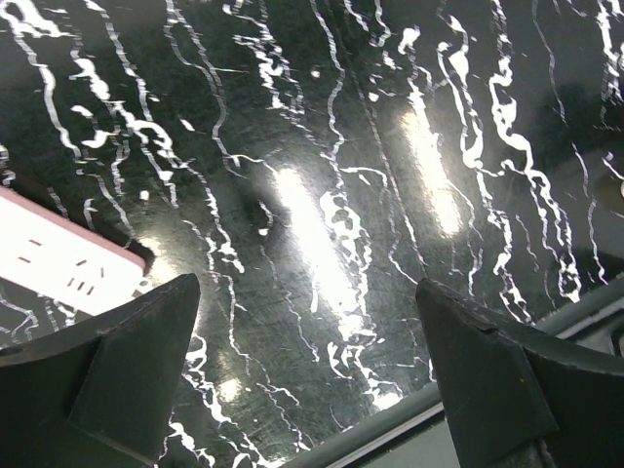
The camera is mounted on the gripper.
I need to know which of the spot at x=505, y=204 and the spot at x=251, y=120 is farther from the camera.

spot at x=505, y=204

How far off is the spot at x=198, y=205 from whoever took this picture, in millimetres? A rough figure will do. Digits only.

283

is the spot at x=108, y=351 nearer to camera compared to the spot at x=421, y=161
Yes or no?

Yes

I'd like to know the distance between the spot at x=494, y=353 and the spot at x=421, y=161. Answer in millimetres. A rough figure will do. Digits only.

250

Identify whichever of the spot at x=494, y=353 and the spot at x=281, y=185 lies farther from the camera.

spot at x=281, y=185

what is distance between the spot at x=251, y=120 and the spot at x=505, y=204
Answer in millimetres. A rough figure will do. Digits only.

233

